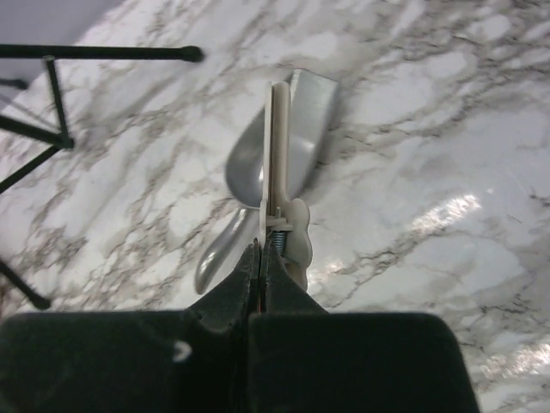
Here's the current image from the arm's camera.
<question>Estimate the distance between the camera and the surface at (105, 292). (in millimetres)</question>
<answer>426 mm.</answer>
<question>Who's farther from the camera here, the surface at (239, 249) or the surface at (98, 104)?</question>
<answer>The surface at (98, 104).</answer>
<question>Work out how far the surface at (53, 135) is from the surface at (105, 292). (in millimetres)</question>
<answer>217 mm.</answer>
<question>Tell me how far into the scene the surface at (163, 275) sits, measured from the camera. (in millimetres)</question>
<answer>389 mm.</answer>
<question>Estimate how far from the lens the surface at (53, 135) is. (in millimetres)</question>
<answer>441 mm.</answer>
